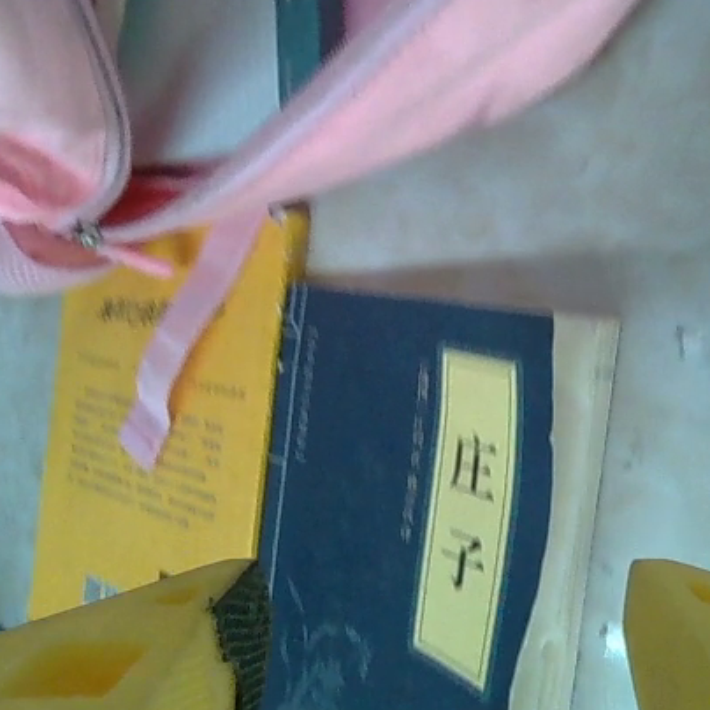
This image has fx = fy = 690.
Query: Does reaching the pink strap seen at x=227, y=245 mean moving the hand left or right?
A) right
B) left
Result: B
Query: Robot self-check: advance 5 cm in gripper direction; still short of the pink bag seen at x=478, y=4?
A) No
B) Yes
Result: B
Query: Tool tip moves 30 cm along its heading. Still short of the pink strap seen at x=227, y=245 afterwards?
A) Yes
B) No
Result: B
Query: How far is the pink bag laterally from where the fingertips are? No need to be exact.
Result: 1 cm right
